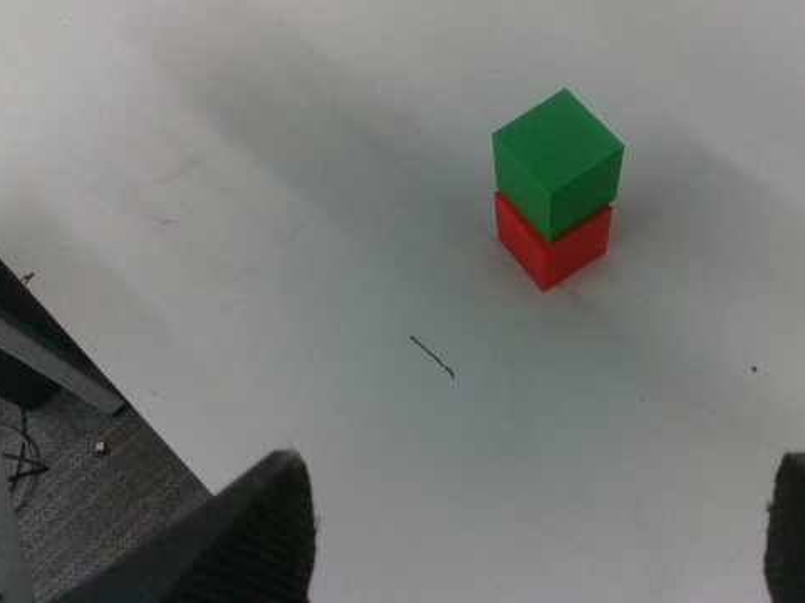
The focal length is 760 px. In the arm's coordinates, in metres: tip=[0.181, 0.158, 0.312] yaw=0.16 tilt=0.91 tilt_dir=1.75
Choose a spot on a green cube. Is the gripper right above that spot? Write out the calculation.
Green cube: at (559, 153)
Spot straight below the gripper: below the image
Offset right in the image ≈ 0.020 m
Offset up in the image ≈ 0.234 m
Image right, in the arm's axes = (cos(yaw), sin(yaw)) = (cos(0.16), sin(0.16)) = (0.987, 0.159)
Image up, in the arm's axes = (-sin(yaw), cos(yaw)) = (-0.159, 0.987)
Move = offset right × image right + offset up × image up = 0.020 × (0.987, 0.159) + 0.234 × (-0.159, 0.987) = (-0.017, 0.234) m
Goal = tip + move = (0.181, 0.158) + (-0.017, 0.234) = (0.164, 0.392) m
Distance to move = √((-0.017)² + 0.234²) = 0.235 m
Lined up (within 0.02 m)? 0.235 ≥ 0.02, so no
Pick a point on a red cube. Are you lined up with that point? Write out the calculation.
Red cube: at (552, 260)
Spot straight below the gripper: below the image
Offset right in the image ≈ 0.018 m
Offset up in the image ≈ 0.219 m
Image right, in the arm's axes = (cos(yaw), sin(yaw)) = (cos(0.16), sin(0.16)) = (0.987, 0.159)
Image up, in the arm's axes = (-sin(yaw), cos(yaw)) = (-0.159, 0.987)
Move = offset right × image right + offset up × image up = 0.018 × (0.987, 0.159) + 0.219 × (-0.159, 0.987) = (-0.017, 0.219) m
Goal = tip + move = (0.181, 0.158) + (-0.017, 0.219) = (0.164, 0.377) m
Distance to move = √((-0.017)² + 0.219²) = 0.220 m
Lined up (within 0.02 m)? 0.220 ≥ 0.02, so no
